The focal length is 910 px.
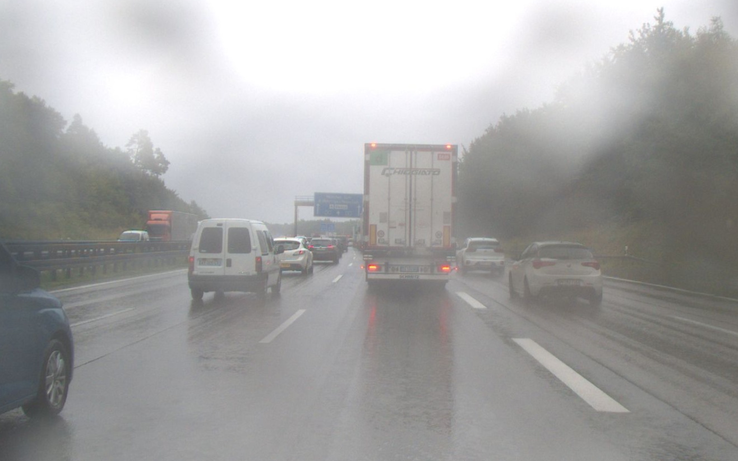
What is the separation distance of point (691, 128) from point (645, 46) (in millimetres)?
21622

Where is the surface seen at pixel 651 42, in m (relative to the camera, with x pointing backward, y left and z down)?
(-76.10, -24.08, -15.26)

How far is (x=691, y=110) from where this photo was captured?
5746cm

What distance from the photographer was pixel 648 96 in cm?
6057

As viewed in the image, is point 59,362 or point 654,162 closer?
point 59,362

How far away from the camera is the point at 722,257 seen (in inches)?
2078

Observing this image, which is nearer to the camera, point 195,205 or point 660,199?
point 195,205

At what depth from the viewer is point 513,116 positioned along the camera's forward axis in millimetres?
24511

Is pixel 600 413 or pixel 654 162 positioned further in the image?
pixel 654 162

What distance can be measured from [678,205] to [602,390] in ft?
174

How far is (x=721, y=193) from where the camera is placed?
59.7 m

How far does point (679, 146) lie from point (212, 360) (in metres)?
42.5

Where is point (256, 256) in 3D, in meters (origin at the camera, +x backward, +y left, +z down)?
(-21.32, 2.62, 0.58)

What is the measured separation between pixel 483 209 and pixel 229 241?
736 centimetres

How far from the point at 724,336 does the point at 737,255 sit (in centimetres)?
4036

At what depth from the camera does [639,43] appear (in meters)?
75.7

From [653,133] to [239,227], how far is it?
51941mm

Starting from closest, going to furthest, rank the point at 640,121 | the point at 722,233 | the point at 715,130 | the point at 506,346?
the point at 506,346 → the point at 722,233 → the point at 715,130 → the point at 640,121

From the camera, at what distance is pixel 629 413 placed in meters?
8.13

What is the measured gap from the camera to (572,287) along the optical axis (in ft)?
64.8

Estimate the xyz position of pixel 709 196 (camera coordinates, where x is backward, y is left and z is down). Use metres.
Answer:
(-57.76, -22.17, -2.14)

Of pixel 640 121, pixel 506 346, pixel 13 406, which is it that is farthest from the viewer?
pixel 640 121

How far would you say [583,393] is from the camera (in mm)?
8909
